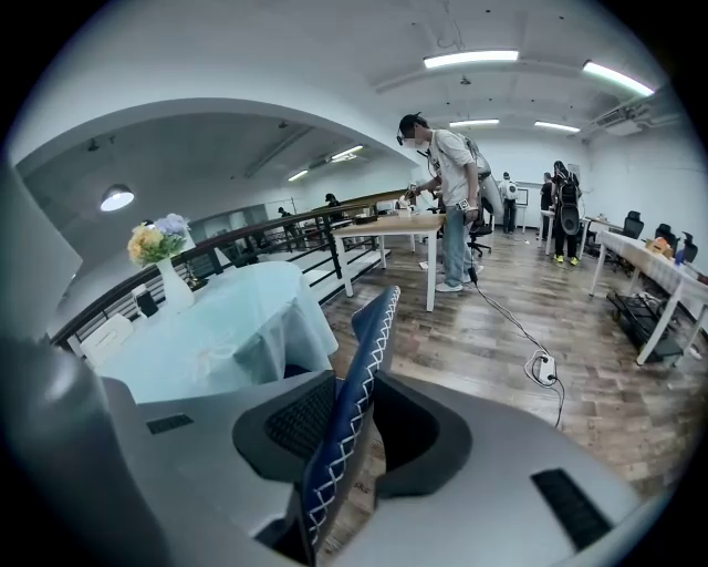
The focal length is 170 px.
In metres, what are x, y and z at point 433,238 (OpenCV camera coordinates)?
(0.572, -0.353, 1.122)

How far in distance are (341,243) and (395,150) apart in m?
3.222

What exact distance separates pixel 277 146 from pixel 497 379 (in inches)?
240.95

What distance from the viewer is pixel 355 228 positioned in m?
1.511

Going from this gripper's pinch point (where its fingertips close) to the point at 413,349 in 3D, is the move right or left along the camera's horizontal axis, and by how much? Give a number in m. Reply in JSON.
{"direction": "right", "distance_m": 0.413}

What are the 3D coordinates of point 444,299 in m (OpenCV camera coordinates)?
(0.877, 0.119, 1.514)

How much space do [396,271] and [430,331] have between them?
49.32 inches

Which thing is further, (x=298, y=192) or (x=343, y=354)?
(x=298, y=192)

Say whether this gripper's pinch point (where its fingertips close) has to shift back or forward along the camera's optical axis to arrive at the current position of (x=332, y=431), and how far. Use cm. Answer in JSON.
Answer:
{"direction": "back", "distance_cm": 2.3}

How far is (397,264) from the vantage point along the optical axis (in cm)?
256.0

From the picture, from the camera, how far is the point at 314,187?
18.314ft

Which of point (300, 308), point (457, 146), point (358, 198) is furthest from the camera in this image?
point (358, 198)

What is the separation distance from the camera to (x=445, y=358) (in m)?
0.948

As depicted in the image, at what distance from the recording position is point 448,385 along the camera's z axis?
0.782 metres

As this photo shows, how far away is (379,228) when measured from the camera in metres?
1.337

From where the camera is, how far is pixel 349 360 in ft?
3.614

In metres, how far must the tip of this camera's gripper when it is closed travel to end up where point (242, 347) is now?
0.256

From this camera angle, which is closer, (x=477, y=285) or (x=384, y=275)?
(x=477, y=285)

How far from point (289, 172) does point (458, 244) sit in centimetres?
639.1

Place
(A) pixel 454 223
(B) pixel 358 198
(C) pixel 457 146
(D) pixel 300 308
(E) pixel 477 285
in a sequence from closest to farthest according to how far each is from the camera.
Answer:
(D) pixel 300 308, (C) pixel 457 146, (A) pixel 454 223, (E) pixel 477 285, (B) pixel 358 198

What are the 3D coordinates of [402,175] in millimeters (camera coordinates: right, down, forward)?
(1565, -3648, 4759)

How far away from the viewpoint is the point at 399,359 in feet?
3.373

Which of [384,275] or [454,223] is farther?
[384,275]

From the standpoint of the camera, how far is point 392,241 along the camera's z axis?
3.878 m

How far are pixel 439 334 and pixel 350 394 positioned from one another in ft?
4.110

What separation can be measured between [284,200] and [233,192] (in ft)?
5.909

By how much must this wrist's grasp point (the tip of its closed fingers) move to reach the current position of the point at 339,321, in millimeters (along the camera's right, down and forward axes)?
(-132, 264, 1416)
